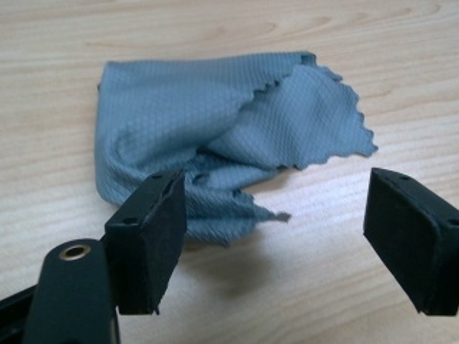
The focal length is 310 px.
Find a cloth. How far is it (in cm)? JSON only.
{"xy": [230, 144], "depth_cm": 15.0}
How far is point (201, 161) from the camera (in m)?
0.160
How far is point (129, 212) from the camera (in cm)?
7.2
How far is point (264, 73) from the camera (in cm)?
17.6
